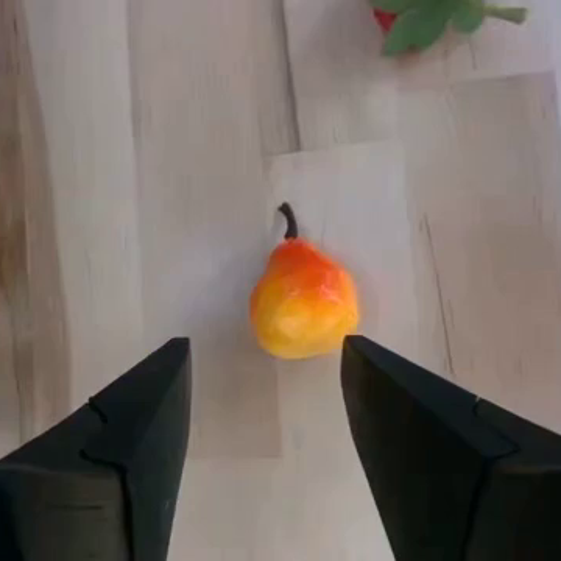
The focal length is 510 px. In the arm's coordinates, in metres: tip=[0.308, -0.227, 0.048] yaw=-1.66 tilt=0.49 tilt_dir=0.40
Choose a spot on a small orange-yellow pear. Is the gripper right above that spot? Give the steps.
Small orange-yellow pear: at (303, 301)
Spot straight below the gripper: (297, 354)
Error right in the image ≈ 0.002 m
Error up in the image ≈ 0.015 m
Image right, in the arm's axes = (cos(yaw), sin(yaw)) = (cos(-1.66), sin(-1.66)) = (-0.089, -0.996)
Image up, in the arm's axes = (-sin(yaw), cos(yaw)) = (0.996, -0.089)
Move = error right * image right + error up * image up = 0.002 * (-0.089, -0.996) + 0.015 * (0.996, -0.089) = (0.015, -0.003) m
New position = tip + move = (0.308, -0.227) + (0.015, -0.003) = (0.323, -0.230) m
Distance to move = sqrt(0.015^2 + (-0.003)^2) = 0.015 m
Lined up (within 0.02 m)? 0.015 < 0.02, so yes
